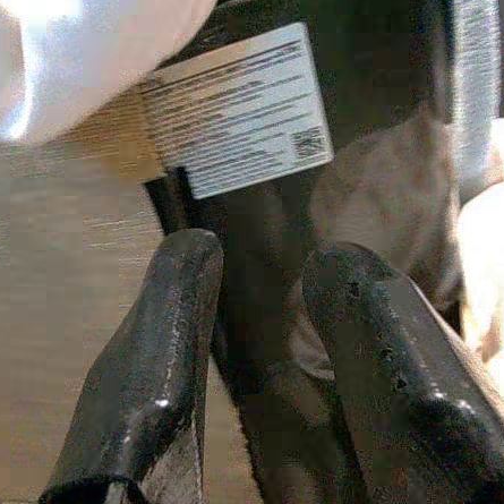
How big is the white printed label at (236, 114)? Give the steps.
Physical span ~ 5.8 cm
Endpoints: (154, 138), (319, 91)
Span in pixels = sqrt((319 - 154)**2 + (138 - 91)**2) = 172 px
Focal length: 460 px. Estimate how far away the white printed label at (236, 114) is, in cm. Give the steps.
Depth = focal length * physical span / span in pixels = 460 * 5.8 / 172 = 15.5 cm
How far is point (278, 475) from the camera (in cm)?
25.4
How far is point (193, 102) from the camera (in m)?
0.150
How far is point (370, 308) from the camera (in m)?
0.069
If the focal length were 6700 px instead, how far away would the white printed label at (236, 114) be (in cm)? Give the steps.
Depth = focal length * physical span / span in pixels = 6700 * 5.8 / 172 = 225.9 cm
